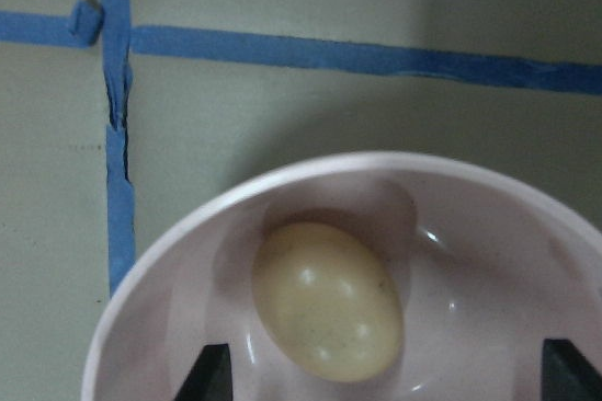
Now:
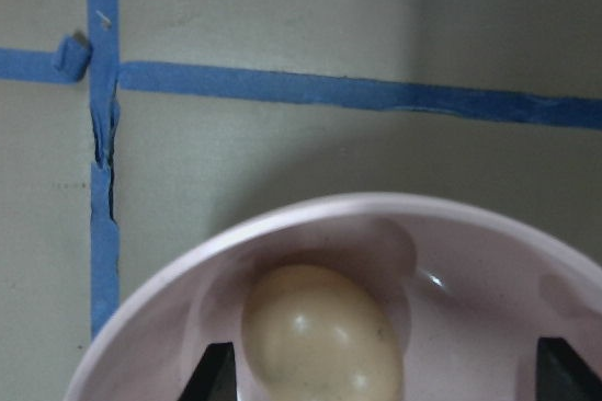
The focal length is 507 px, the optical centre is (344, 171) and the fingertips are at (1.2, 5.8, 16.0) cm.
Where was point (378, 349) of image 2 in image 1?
[379, 301]
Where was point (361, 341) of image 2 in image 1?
[364, 293]
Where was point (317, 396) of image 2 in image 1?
[323, 342]
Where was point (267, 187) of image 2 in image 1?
[273, 150]
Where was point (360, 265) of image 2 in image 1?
[363, 223]
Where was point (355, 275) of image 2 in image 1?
[359, 233]
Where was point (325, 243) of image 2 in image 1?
[330, 202]
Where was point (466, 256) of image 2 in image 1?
[465, 216]
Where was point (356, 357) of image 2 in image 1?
[360, 308]
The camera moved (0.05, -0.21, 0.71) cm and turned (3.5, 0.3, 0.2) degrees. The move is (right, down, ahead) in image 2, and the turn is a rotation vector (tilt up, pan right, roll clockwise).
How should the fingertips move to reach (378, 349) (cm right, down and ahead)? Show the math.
Match in image 1: (379, 301)
Lens distortion: small
Without the rotation = (379, 301) rotated by (-3.5, -0.3, -0.2) degrees = (377, 334)
Shift in y = 334 - 349 = -15 px
Pixels from centre = 334 - 171 = 163 px
Depth = (focal length * move down - pixels from centre * move ahead) / shift = (507 * (-0.21) - 163 * 0.71) / (-15) = (-106.47 - 115.73) / (-15) = -222.2 / (-15) = 14.8 cm
Right of the camera = (x - centre x) * depth / focal length = (378 - 344) * 14.8 / 507 = 1.0 cm
Down from the camera = (y - centre y) * depth / focal length = (349 - 171) * 14.8 / 507 = 5.2 cm
Offset = (right, down, depth) - fingertips = (1.0, 5.2, 14.8) - (1.2, 5.8, 16.0) = (-0.2, -0.6, -1.2) cm
Is that point where the fingertips would close? yes
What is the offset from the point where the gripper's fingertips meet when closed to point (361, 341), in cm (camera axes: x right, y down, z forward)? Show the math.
Match in image 1: (364, 293)
Lens distortion: small
Without the rotation = (364, 293) rotated by (-3.5, -0.3, -0.2) degrees = (362, 326)
Shift in y = 326 - 341 = -15 px
Pixels from centre = 326 - 171 = 155 px
Depth = (focal length * move down - pixels from centre * move ahead) / shift = (507 * (-0.21) - 155 * 0.71) / (-15) = (-106.47 - 110.05) / (-15) = -216.52 / (-15) = 14.4 cm
Right of the camera = (x - centre x) * depth / focal length = (361 - 344) * 14.4 / 507 = 0.5 cm
Down from the camera = (y - centre y) * depth / focal length = (341 - 171) * 14.4 / 507 = 4.8 cm
Offset = (right, down, depth) - fingertips = (0.5, 4.8, 14.4) - (1.2, 5.8, 16.0) = (-0.7, -1.0, -1.6) cm
Is that point where the fingertips would close? maybe
